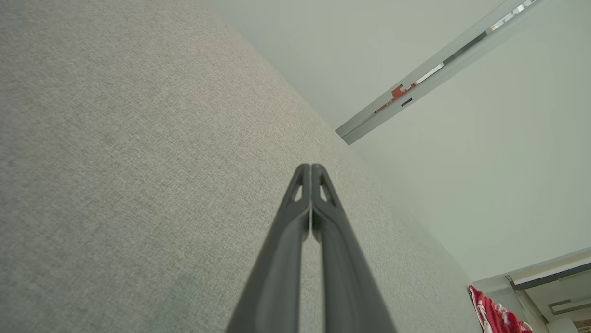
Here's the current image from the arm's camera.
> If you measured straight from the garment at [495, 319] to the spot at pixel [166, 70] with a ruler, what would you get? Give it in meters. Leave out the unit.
0.764
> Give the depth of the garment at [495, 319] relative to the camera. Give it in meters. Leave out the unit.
0.494
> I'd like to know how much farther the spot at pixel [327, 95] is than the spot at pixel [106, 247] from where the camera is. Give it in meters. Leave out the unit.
0.604
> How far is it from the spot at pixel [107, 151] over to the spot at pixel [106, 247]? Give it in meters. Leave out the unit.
0.066
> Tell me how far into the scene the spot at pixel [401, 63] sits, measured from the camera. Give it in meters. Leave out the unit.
0.644
